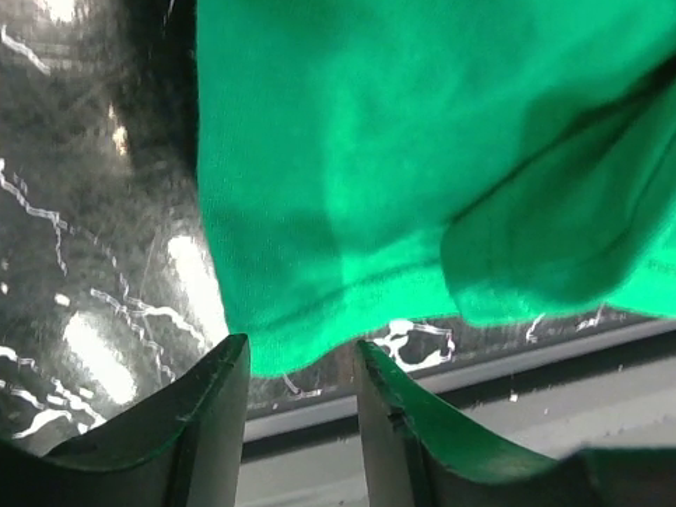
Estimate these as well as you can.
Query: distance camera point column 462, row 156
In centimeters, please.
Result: ~13.4 centimeters.
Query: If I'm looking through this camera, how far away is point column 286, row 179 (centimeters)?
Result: ~12.9 centimeters.
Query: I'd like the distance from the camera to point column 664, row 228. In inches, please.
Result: ~4.6 inches.
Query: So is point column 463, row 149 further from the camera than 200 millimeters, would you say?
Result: No.
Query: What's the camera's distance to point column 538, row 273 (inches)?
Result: ~5.1 inches.
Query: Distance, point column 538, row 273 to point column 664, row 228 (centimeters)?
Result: ~2.7 centimeters.
